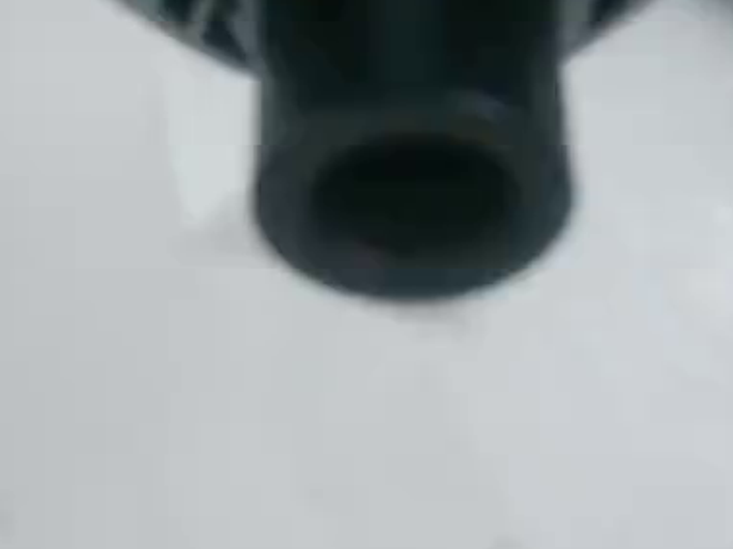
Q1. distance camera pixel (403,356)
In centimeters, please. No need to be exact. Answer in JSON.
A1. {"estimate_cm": 20}

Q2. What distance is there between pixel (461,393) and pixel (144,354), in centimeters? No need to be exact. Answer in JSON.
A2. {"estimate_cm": 7}

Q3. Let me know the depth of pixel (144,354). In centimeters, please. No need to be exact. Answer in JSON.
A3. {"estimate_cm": 19}

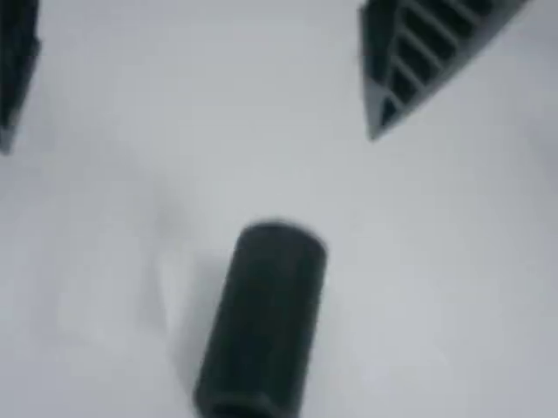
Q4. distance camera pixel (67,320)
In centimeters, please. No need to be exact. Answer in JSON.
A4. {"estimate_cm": 23}

